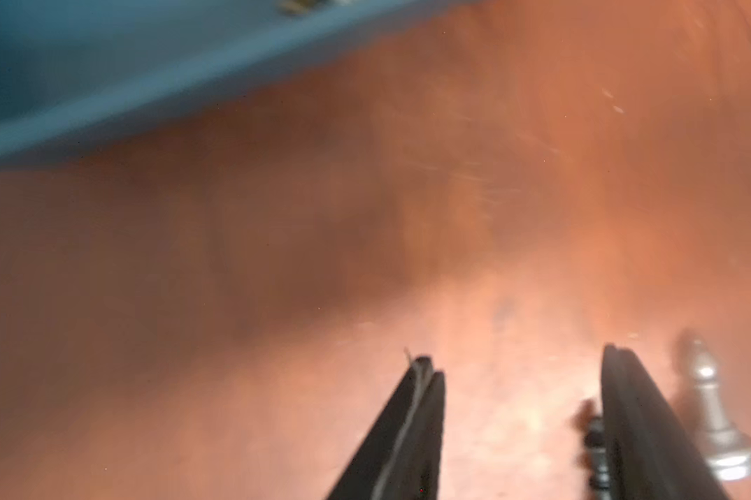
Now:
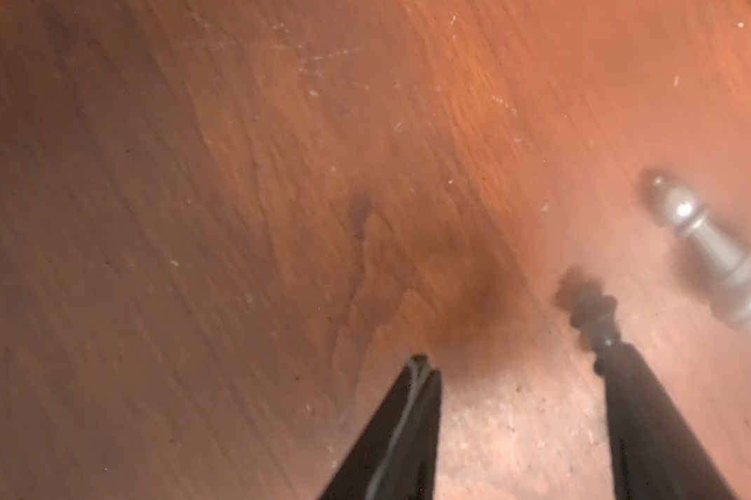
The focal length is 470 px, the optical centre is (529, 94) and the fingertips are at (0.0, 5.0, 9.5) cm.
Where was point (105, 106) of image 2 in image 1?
[338, 196]
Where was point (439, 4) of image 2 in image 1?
[583, 171]
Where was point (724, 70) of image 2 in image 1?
out of view
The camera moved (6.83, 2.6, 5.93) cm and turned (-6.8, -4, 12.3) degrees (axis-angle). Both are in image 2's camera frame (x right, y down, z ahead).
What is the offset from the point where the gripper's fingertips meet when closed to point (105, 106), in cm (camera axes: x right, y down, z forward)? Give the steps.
Match in image 1: (338, 196)
Lens distortion: small
Without the rotation = (338, 196) rotated by (6.8, 4, -12.3) degrees = (398, 170)
Parallax in x = 398 - 105 = 293 px
Pixels from centre = 398 - 529 = -131 px
Depth = (focal length × move right - pixels from centre × move ahead) / parallax = (470 × 6.83 - (-131) × 5.93) / 293 = (3210.1 - (-776.83)) / 293 = 3986.93 / 293 = 13.6 cm
Right of the camera = (x - centre x) × depth / focal length = (105 - 529) × 13.6 / 470 = -12.3 cm
Down from the camera = (y - centre y) × depth / focal length = (106 - 94) × 13.6 / 470 = 0.3 cm
Offset = (right, down, depth) - fingertips = (-12.3, 0.3, 13.6) - (0.0, 5.0, 9.5) = (-12.3, -4.7, 4.1) cm
Between the fingers? no
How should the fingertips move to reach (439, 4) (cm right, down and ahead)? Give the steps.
Match in image 1: (583, 171)
Lens distortion: small
Without the rotation = (583, 171) rotated by (6.8, 4, -12.3) degrees = (625, 99)
Parallax in x = 625 - 439 = 186 px
Pixels from centre = 625 - 529 = 96 px
Depth = (focal length × move right - pixels from centre × move ahead) / parallax = (470 × 6.83 - 96 × 5.93) / 186 = (3210.1 - 569.28) / 186 = 2640.82 / 186 = 14.2 cm
Right of the camera ≈ -2.7 cm
Down from the camera ≈ -2.5 cm
Offset = (right, down, depth) - fingertips = (-2.7, -2.5, 14.2) - (0.0, 5.0, 9.5) = (-2.7, -7.5, 4.7) cm
Between the fingers? no
